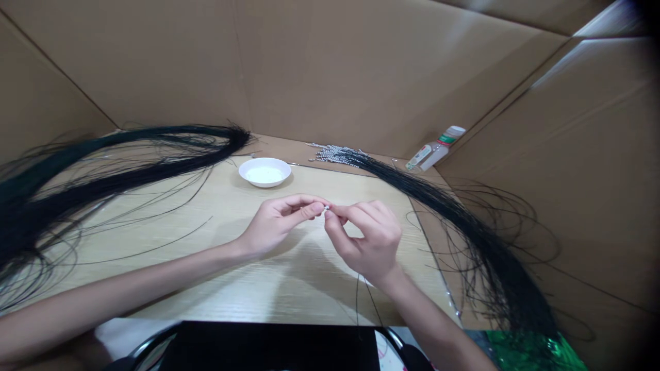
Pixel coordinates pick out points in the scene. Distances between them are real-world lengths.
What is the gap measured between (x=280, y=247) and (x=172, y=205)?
24.7 centimetres

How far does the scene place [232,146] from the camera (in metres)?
0.485

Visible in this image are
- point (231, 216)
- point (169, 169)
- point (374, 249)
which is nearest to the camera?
point (374, 249)

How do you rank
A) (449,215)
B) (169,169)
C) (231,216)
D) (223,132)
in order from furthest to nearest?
(223,132) > (449,215) > (169,169) > (231,216)

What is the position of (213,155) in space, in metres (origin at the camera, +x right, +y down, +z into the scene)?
(-0.303, -0.106, 0.448)

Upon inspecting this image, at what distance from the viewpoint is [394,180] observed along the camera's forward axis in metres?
0.517

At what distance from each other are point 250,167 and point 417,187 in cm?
49.4

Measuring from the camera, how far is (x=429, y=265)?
0.322m

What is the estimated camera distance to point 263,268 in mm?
269

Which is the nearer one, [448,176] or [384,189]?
[384,189]

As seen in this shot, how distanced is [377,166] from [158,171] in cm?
59.6

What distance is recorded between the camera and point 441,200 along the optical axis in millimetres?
473

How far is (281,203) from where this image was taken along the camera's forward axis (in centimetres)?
20.4

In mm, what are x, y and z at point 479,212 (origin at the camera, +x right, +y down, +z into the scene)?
(420, 100, 434)

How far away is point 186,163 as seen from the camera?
41.1 cm

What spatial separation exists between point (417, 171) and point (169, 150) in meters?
0.771

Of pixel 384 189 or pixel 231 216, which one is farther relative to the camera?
pixel 384 189

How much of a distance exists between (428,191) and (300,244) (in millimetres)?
440

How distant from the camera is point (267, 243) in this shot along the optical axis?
0.181 meters

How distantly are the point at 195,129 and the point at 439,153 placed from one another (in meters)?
0.790

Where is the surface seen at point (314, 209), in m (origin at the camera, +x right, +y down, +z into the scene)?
(-0.011, 0.041, 0.199)

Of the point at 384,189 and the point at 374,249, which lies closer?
the point at 374,249

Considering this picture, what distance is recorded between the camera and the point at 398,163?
0.617 meters
